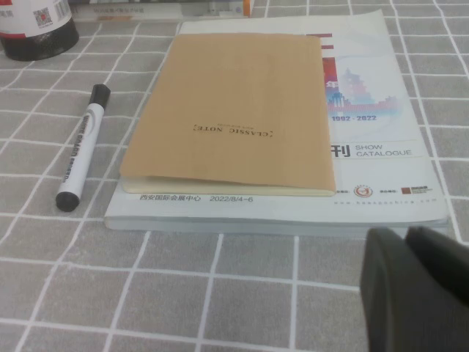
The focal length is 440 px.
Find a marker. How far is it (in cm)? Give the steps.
Pixel: (79, 150)
Edges: (74, 145), (93, 151)
Apparent size = √((93 − 74)² + (151 − 145)²) = 20 px
Actual size ≈ 1.5 cm
Depth = focal length × actual size ÷ apparent size = 440 × 1.5 ÷ 20 = 33.0 cm
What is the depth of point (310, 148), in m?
0.315
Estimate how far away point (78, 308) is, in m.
0.255
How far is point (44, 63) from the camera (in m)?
0.478
